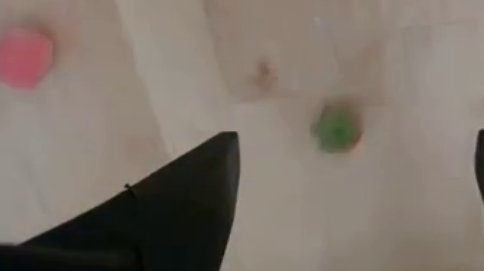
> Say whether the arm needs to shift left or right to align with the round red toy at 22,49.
To center on the round red toy at 22,49, the arm must translate left.
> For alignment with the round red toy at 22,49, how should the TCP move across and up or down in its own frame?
To center the round red toy at 22,49 on the tool axis, the gripper moves 169 mm to the left and 21 mm down.
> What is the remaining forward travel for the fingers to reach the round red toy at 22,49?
The approach depth from the fingertips to the round red toy at 22,49 is about 142 mm.
